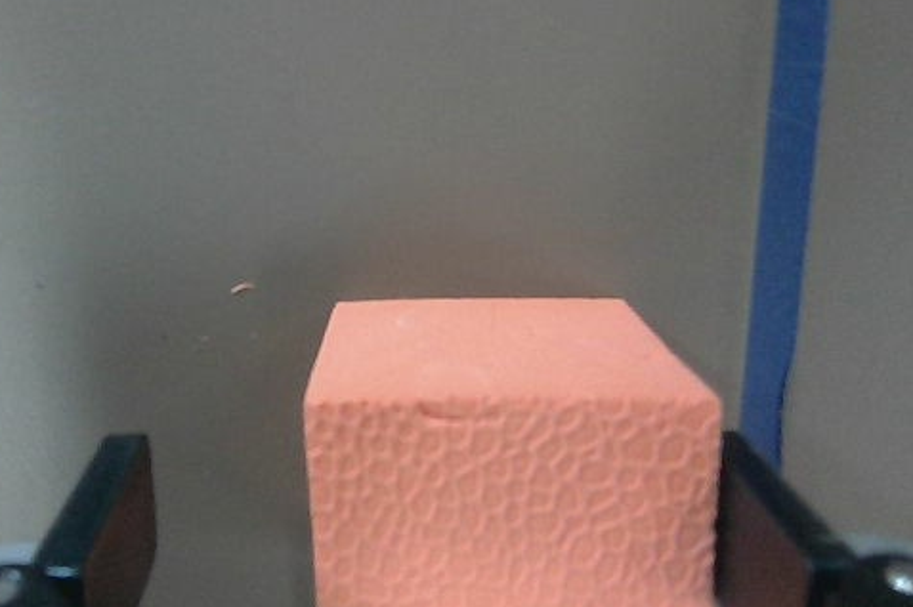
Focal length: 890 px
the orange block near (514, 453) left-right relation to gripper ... Right.
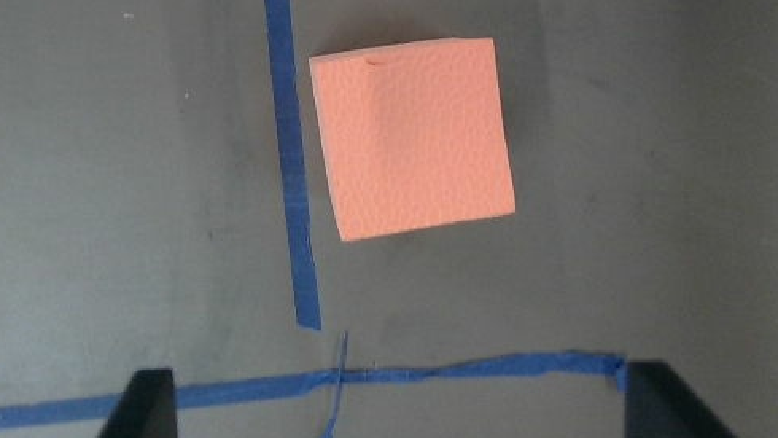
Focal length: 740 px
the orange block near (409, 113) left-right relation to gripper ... Right.
